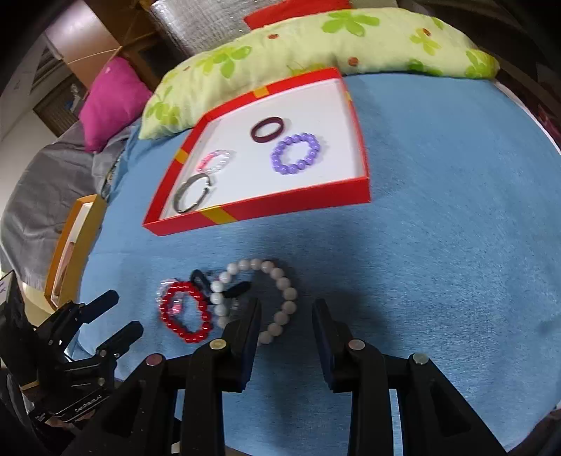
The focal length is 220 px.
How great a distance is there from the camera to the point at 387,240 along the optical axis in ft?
0.48

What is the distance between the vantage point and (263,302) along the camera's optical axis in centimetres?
16.3

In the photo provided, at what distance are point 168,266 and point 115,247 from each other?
21.5 cm

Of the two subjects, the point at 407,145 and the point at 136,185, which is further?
the point at 136,185

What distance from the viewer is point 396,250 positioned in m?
0.14

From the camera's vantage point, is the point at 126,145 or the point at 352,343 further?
the point at 126,145

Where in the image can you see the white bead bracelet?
(281,294)

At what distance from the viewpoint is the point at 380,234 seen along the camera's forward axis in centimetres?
15.0

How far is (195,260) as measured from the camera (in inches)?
8.29

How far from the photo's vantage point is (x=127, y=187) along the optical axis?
1.470ft

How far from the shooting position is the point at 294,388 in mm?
127

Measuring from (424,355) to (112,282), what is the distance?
16.15 inches

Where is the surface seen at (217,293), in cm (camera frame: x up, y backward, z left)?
(-3.5, -15.7, 5.1)

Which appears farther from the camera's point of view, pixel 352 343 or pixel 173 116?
pixel 173 116

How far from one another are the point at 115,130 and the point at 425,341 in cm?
105.7

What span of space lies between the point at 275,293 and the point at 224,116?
36.2 centimetres

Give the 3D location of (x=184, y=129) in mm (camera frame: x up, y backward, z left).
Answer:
(281, -417, 236)

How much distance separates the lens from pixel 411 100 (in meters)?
0.20
